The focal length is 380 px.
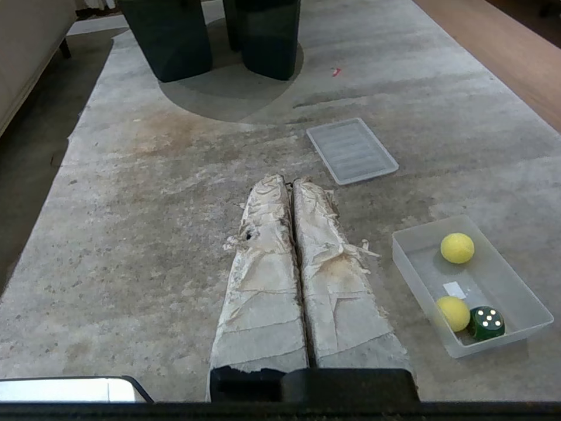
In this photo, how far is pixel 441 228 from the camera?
2.929 feet

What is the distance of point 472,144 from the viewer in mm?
1121

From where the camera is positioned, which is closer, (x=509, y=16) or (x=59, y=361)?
(x=59, y=361)

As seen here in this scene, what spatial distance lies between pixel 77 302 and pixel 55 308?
51mm

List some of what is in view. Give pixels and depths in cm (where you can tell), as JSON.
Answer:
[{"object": "dark green die", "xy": [486, 322], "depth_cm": 69.8}, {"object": "clear box", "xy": [409, 259]}]

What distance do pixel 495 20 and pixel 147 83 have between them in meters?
1.525

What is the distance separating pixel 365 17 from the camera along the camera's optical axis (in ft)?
5.957

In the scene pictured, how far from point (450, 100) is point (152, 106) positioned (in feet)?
3.484

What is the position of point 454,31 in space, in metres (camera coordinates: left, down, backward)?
(-0.739, -0.760, -1.637)

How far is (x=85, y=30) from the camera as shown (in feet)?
6.656

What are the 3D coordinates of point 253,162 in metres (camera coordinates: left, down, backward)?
(0.084, -0.144, -1.131)

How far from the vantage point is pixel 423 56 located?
1.514 m

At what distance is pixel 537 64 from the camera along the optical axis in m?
1.409

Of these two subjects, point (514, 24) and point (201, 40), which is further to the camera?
point (514, 24)

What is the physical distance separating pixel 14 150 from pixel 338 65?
49.39 inches

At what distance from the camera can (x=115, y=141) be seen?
1265mm

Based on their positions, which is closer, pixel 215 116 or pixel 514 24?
pixel 215 116

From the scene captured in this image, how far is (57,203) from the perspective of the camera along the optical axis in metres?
1.071
